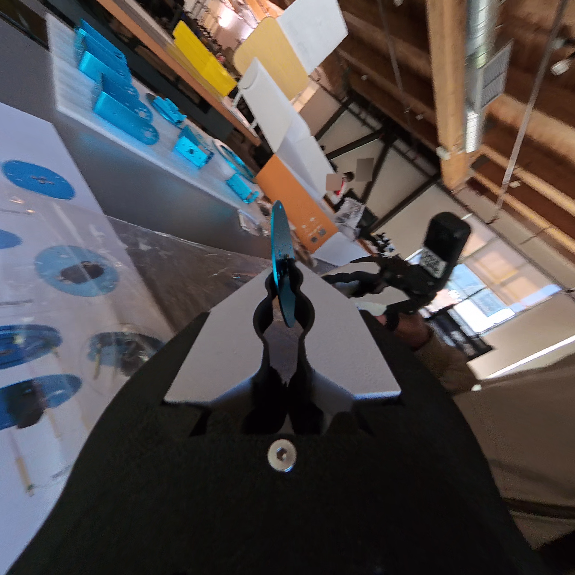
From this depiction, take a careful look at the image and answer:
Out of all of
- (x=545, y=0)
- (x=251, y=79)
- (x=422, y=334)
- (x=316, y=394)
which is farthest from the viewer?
(x=545, y=0)

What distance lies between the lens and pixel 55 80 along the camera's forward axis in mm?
253

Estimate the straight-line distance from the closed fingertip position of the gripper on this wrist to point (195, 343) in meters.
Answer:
0.09

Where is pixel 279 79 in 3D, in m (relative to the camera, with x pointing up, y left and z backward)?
(1.010, 0.040, -1.171)

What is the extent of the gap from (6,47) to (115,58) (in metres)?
0.17

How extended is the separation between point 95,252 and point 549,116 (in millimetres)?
4587

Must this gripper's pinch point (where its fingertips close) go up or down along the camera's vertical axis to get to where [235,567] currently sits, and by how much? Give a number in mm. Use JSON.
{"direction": "down", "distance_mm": 57}

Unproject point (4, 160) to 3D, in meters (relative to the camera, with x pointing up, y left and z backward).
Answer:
(0.082, 0.184, -0.157)

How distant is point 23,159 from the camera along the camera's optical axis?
0.17 meters

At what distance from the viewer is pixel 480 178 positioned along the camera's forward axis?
4933mm

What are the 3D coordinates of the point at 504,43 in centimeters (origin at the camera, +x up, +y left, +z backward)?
(250.4, -223.3, -247.9)

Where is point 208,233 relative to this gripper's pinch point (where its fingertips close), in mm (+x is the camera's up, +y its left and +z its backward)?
(51, 96, -140)

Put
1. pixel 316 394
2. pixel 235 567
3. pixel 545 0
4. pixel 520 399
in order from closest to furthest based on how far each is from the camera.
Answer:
1. pixel 235 567
2. pixel 316 394
3. pixel 520 399
4. pixel 545 0

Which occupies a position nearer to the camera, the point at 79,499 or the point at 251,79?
the point at 79,499

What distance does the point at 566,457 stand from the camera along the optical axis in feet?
0.61

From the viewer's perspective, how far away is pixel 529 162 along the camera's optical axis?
3741mm

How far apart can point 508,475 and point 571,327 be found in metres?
6.56

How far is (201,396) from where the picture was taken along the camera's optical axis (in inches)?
2.56

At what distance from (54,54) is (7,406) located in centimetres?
40.3

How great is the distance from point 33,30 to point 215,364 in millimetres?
495

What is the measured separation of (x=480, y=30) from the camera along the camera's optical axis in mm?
2375

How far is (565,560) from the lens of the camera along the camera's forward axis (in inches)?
5.81

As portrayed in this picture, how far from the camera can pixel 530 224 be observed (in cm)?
479.9

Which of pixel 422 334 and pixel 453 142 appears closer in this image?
pixel 422 334

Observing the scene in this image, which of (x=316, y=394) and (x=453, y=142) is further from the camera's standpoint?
(x=453, y=142)

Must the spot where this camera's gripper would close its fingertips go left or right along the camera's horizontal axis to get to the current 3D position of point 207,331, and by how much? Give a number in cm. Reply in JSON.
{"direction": "left", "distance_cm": 2.8}

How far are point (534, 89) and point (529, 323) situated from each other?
4239 millimetres
